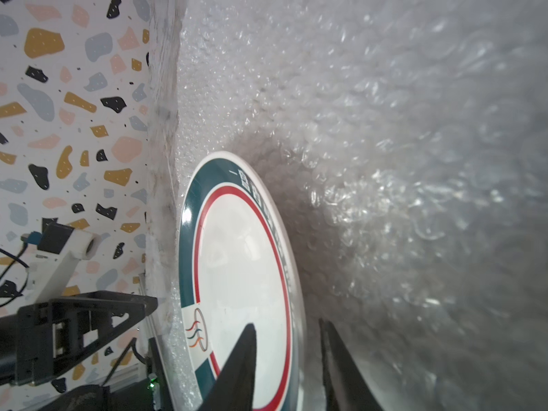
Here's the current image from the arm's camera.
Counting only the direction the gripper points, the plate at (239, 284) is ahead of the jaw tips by 0.057 meters.
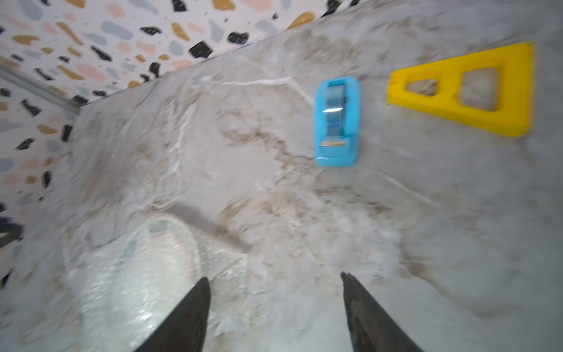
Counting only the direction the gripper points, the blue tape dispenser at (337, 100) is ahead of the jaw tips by 0.175 meters.
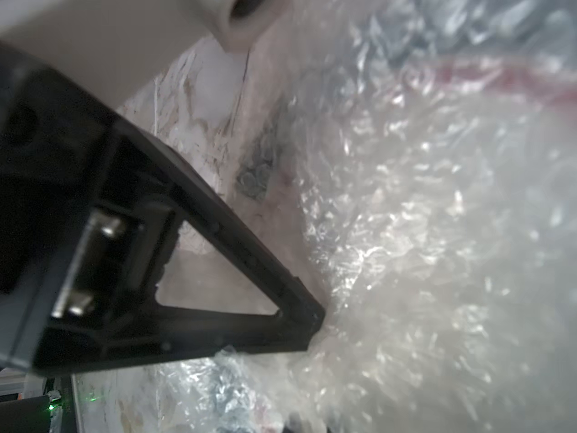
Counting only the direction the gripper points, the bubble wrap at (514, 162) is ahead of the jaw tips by 0.019 meters.
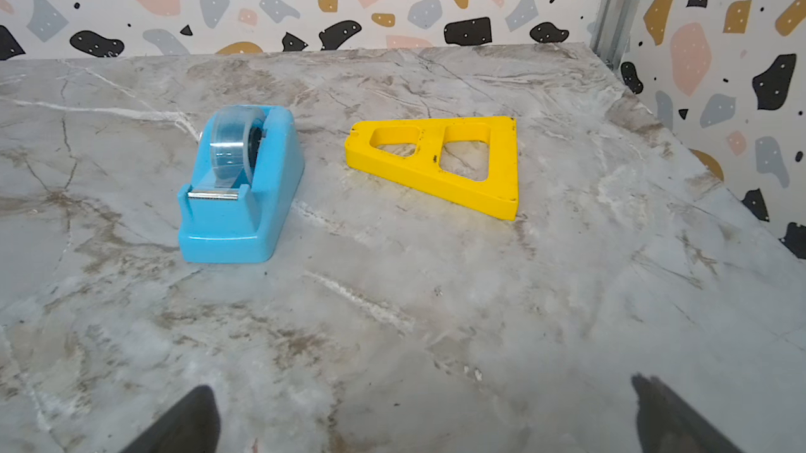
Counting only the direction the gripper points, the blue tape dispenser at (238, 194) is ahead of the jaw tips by 0.132 meters.
